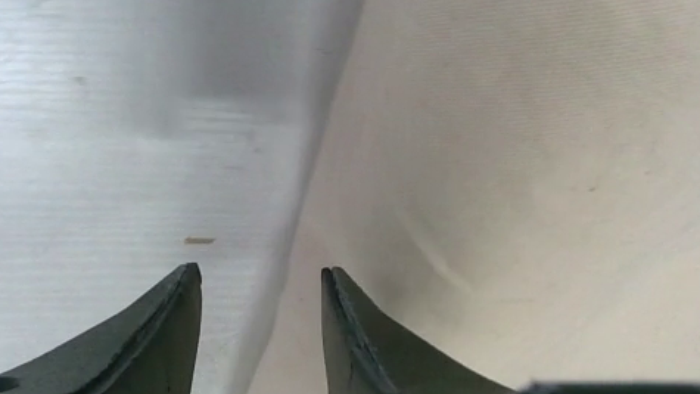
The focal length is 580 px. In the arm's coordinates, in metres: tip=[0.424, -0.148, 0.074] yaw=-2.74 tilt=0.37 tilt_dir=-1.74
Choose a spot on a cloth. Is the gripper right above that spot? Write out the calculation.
Cloth: pixel (532, 185)
Going straight down, the gripper lands at: (238, 180)
Gap right in the picture ≈ 0.105 m
Gap up in the picture ≈ -0.010 m
Picture right, in the arm's axes = (cos(yaw), sin(yaw)) = (cos(-2.74), sin(-2.74)) = (-0.920, -0.391)
Picture up, in the arm's axes = (-sin(yaw), cos(yaw)) = (0.391, -0.920)
Move = gap right × picture right + gap up × picture up = 0.105 × (-0.920, -0.391) + (-0.010) × (0.391, -0.920) = (-0.101, -0.032) m
Goal = tip + move = (0.424, -0.148) + (-0.101, -0.032) = (0.323, -0.180) m
Distance to move = √((-0.101)² + (-0.032)²) = 0.106 m
Lined up (within 0.02 m)? 0.106 ≥ 0.02, so no
